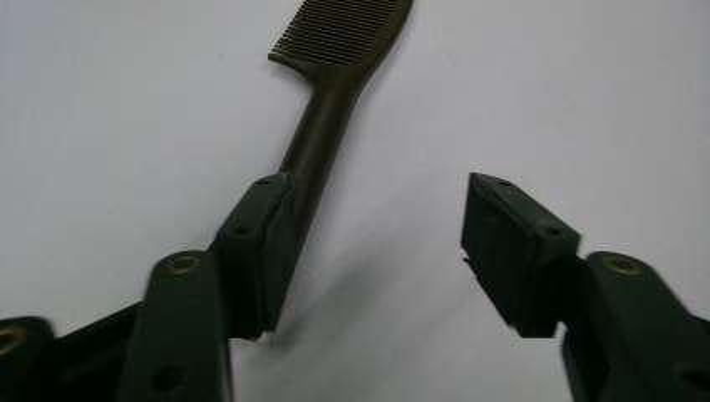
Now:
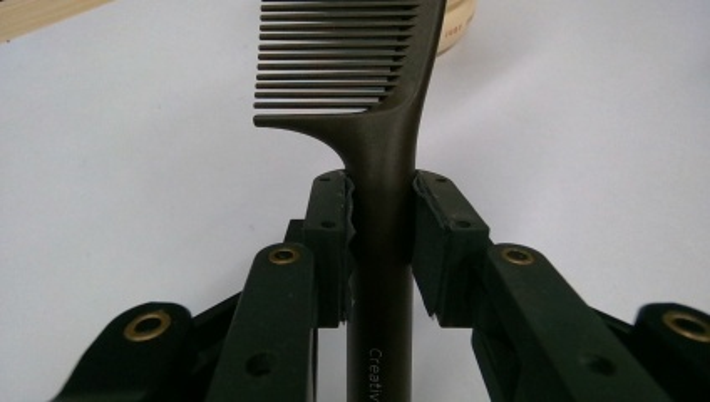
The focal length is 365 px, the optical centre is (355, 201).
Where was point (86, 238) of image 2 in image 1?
[33, 53]
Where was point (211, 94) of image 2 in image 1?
out of view
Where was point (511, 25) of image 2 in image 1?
out of view
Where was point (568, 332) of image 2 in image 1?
on the gripper
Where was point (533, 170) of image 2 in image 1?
[515, 23]
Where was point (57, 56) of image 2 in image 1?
out of view
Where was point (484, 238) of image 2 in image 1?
on the gripper
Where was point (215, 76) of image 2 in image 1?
out of view
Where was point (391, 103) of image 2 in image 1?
moved
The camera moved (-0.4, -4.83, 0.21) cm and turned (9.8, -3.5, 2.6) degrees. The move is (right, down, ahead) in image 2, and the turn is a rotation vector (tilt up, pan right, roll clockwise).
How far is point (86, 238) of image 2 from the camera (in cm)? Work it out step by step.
Match in image 1: (33, 53)
Lens distortion: small
Corrected for the turn = (33, 53) rotated by (-9.8, 3.5, -2.6) degrees = (80, 139)
Parallax in y = 139 − 238 = -99 px
Pixels from centre = 139 − 201 = -62 px
Depth = (focal length × move down − pixels from centre × move ahead) / parallax = (365 × (-4.83) − (-62) × 0.21) / (-99) = (-1762.95 − (-13.02)) / (-99) = -1749.93 / (-99) = 17.7 cm
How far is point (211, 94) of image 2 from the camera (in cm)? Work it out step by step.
Match in image 1: out of view, so can't triangulate
Estimated depth ≈ 22.3 cm
